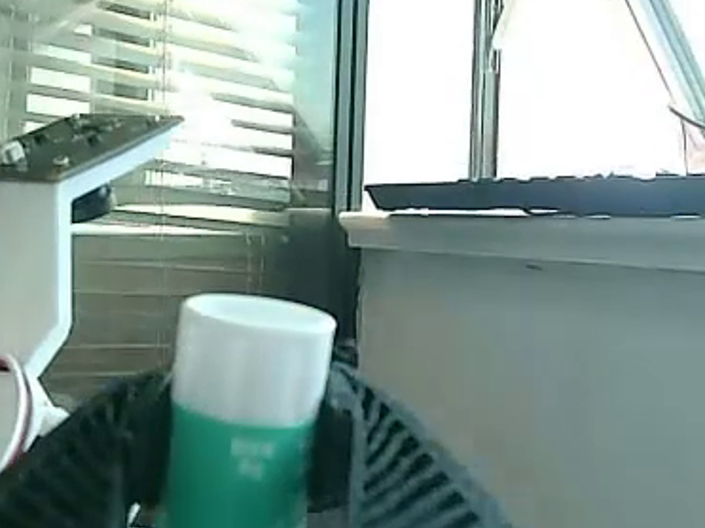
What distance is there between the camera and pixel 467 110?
866 millimetres

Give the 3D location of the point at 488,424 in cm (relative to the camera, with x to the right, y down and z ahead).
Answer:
(10.9, 13.0, 71.0)

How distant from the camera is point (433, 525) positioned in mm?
96

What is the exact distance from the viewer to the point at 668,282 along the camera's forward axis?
56.4 centimetres

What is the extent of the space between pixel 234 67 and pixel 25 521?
70.0 cm

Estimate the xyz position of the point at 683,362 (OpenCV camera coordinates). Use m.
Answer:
(0.208, 0.062, 0.565)

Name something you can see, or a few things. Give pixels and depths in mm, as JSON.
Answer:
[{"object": "glue stick", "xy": [234, 511], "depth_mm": 115}]

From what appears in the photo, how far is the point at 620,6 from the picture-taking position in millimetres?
901

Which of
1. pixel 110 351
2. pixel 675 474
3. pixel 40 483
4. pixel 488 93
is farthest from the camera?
pixel 488 93

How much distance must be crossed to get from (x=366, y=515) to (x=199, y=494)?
2.9 centimetres

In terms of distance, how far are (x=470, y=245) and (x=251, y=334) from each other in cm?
54.6

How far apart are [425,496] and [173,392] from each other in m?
0.039

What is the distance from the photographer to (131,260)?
27.41 inches

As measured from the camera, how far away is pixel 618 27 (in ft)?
2.982

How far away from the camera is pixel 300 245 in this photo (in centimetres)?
79.2

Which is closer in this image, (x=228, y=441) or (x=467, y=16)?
(x=228, y=441)

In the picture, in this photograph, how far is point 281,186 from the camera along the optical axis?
0.781m

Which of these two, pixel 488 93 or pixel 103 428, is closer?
pixel 103 428
